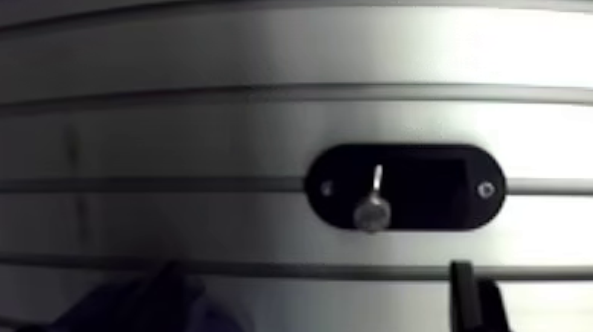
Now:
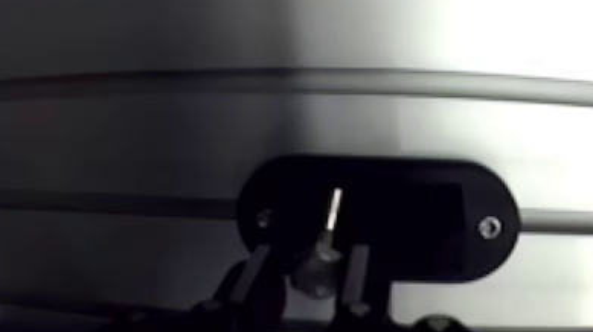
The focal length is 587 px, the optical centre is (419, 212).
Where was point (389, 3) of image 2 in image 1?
[410, 37]
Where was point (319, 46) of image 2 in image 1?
[359, 68]
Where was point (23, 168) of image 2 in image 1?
[132, 160]
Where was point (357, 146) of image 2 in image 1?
[390, 137]
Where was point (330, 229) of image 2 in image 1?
[376, 189]
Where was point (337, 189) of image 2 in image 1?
[379, 165]
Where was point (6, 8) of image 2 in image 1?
[118, 38]
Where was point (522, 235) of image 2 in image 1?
[508, 196]
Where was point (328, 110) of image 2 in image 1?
[369, 112]
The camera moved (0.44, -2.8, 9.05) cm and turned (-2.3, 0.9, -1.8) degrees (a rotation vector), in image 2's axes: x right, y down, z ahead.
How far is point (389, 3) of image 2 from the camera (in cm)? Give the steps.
Match in image 1: (410, 37)
Lens distortion: too large to triangulate
Depth by eye ≈ 19.7 cm
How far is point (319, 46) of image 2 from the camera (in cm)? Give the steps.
Match in image 1: (359, 68)
Lens distortion: too large to triangulate
Depth by eye ≈ 20.1 cm
